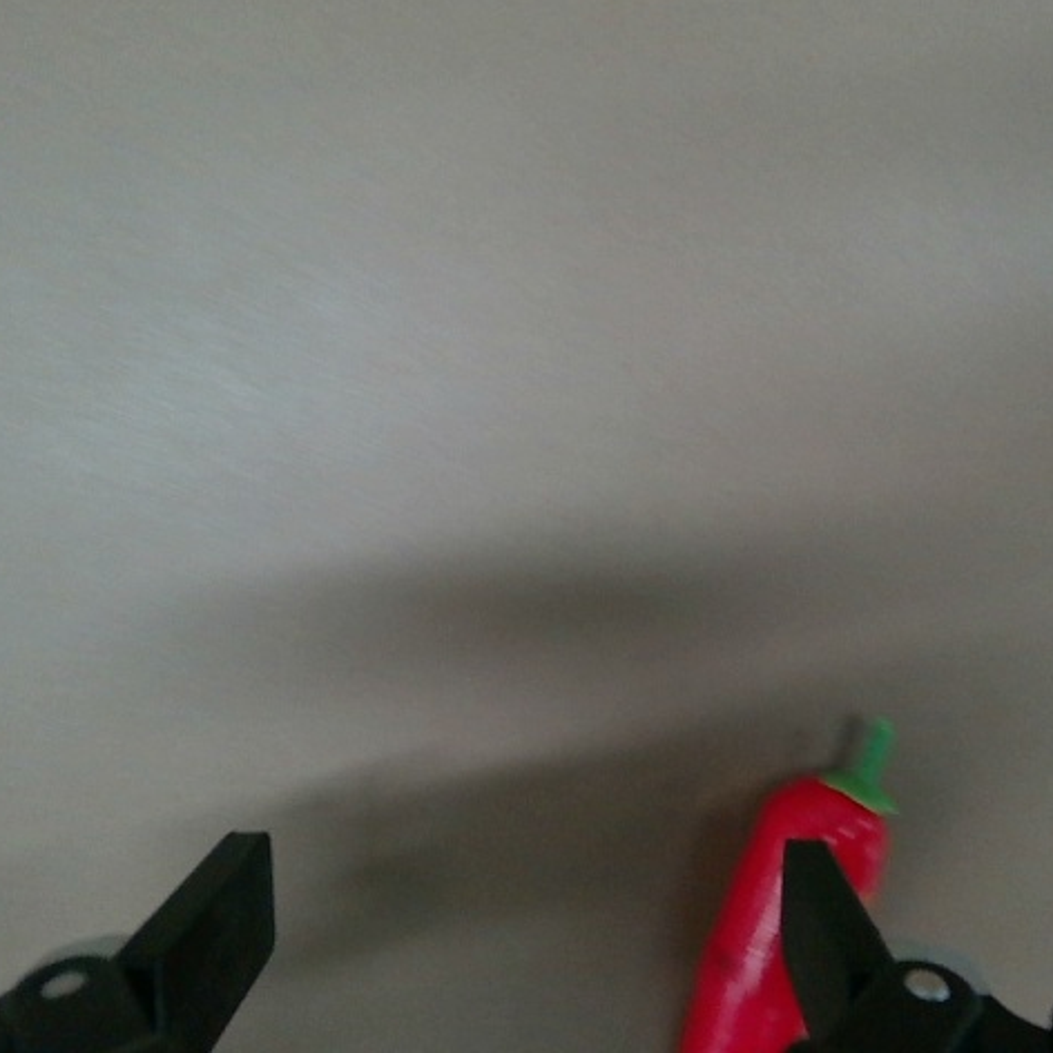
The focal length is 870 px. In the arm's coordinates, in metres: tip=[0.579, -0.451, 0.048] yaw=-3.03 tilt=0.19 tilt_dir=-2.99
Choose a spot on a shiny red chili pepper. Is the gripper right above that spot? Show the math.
Shiny red chili pepper: at (744, 1009)
Spot straight below the gripper: (504, 762)
Error right in the picture ≈ 0.054 m
Error up in the picture ≈ -0.058 m
Picture right, in the arm's axes = (cos(yaw), sin(yaw)) = (cos(-3.03), sin(-3.03)) = (-0.994, -0.111)
Picture up, in the arm's axes = (-sin(yaw), cos(yaw)) = (0.111, -0.994)
Move = error right · picture right + error up · picture up = 0.054 · (-0.994, -0.111) + (-0.058) · (0.111, -0.994) = (-0.060, 0.052) m
New position = tip + move = (0.579, -0.451) + (-0.060, 0.052) = (0.519, -0.399) m
Length of the move = √((-0.060)² + 0.052²) = 0.079 m
Lined up (within 0.02 m)? 0.079 ≥ 0.02, so no
